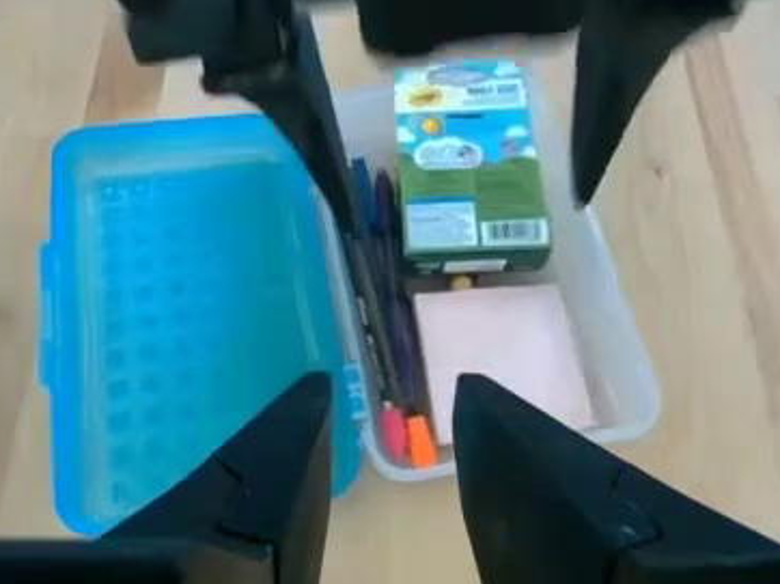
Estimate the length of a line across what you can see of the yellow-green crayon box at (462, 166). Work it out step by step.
True size ≈ 7.2 cm
Edge pixels: (400, 170), (540, 161)
Apparent size = √((540 − 400)² + (170 − 161)²) = 140 px
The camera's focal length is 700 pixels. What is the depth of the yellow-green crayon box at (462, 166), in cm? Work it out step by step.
Depth = focal length × true size / apparent size = 700 × 7.2 / 140 = 36.0 cm
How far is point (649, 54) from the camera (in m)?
0.199
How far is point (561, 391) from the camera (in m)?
0.346
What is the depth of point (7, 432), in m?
0.358
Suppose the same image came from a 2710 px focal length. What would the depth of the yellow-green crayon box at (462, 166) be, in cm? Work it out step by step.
Depth = focal length × true size / apparent size = 2710 × 7.2 / 140 = 139.4 cm
